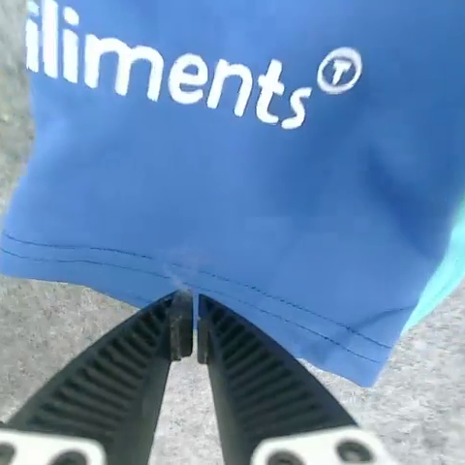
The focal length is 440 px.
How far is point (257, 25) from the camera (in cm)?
11.7
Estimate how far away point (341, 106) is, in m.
0.127
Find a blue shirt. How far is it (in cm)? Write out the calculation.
Pixel: (270, 157)
Edge pixels: (15, 192), (463, 192)
Span in the image = 463 - 15 = 448 px
True span ≈ 14.2 cm
Distance = focal length * true span / span in the image = 440 * 14.2 / 448 = 13.9 cm
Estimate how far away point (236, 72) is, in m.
0.124
